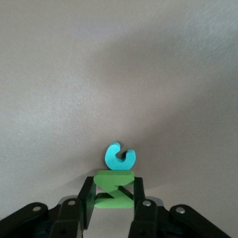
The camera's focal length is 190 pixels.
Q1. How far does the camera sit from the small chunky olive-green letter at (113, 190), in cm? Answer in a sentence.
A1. From the lens, the small chunky olive-green letter at (113, 190) is about 15.6 cm away.

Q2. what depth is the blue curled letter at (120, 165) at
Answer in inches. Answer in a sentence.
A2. Relative to the camera, the blue curled letter at (120, 165) sits at a depth of 6.1 in.

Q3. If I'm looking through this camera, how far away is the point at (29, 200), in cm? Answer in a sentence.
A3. The z-distance from the camera to the point at (29, 200) is 17.6 cm.

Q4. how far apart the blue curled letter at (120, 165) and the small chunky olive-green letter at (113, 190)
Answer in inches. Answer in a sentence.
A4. From the blue curled letter at (120, 165) to the small chunky olive-green letter at (113, 190) it is 0.8 in.

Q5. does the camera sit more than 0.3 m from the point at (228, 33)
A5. No

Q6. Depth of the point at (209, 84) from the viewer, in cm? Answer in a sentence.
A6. Seen from the camera, the point at (209, 84) lies at a depth of 15.1 cm.

